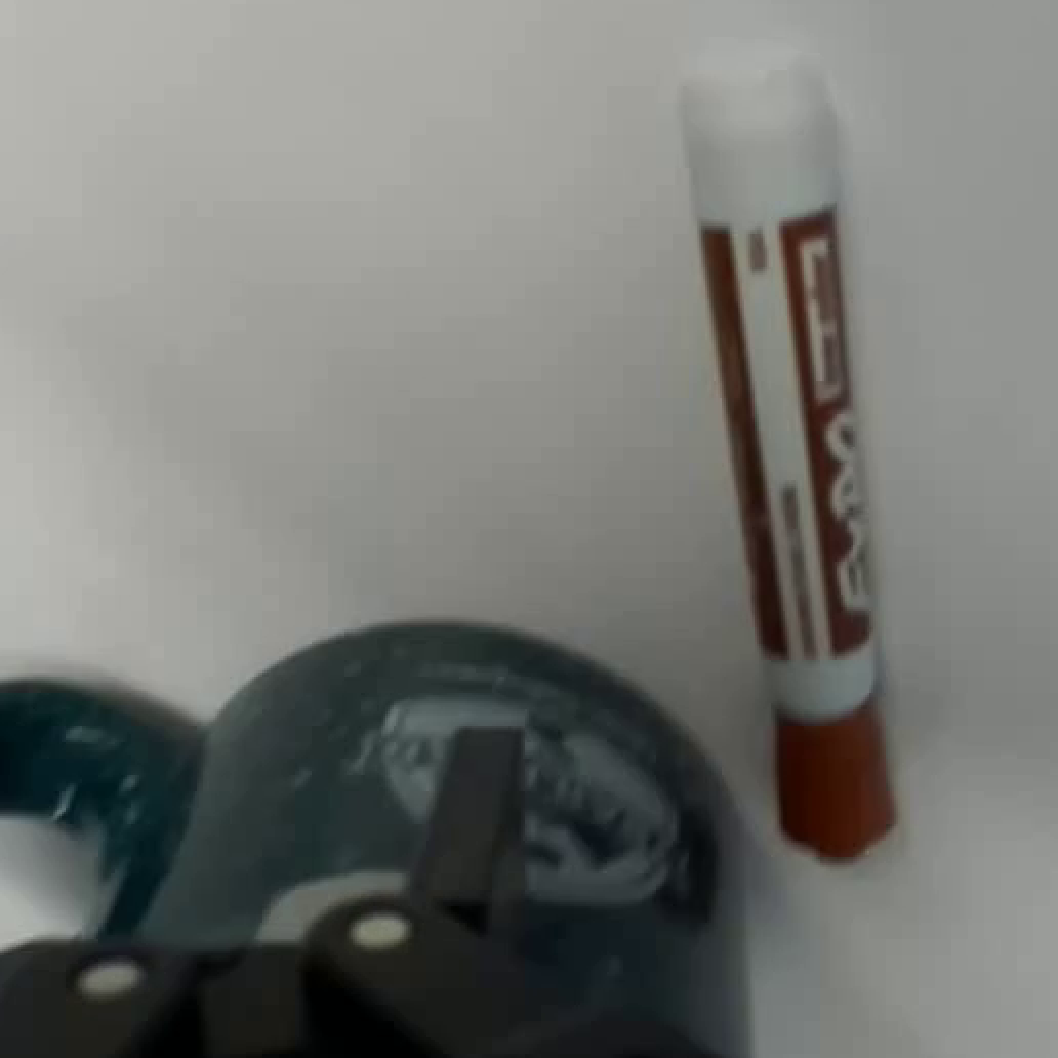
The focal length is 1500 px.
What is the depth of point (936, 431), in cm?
21.9
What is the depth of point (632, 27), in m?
0.195
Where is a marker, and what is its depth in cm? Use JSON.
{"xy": [790, 448], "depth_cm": 21.9}
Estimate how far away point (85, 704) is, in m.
0.232
